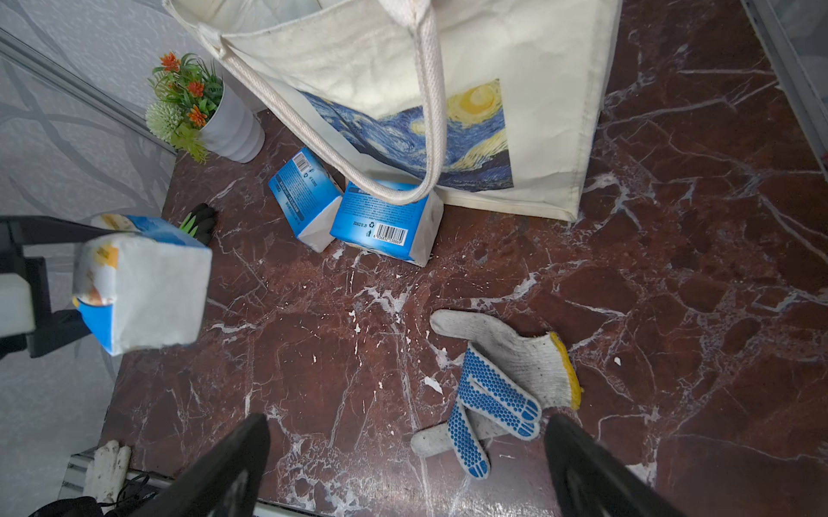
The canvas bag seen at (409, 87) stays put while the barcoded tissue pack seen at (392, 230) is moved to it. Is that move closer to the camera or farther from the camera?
closer
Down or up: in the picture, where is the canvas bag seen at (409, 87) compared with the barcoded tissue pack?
up
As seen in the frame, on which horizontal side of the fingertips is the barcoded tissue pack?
left
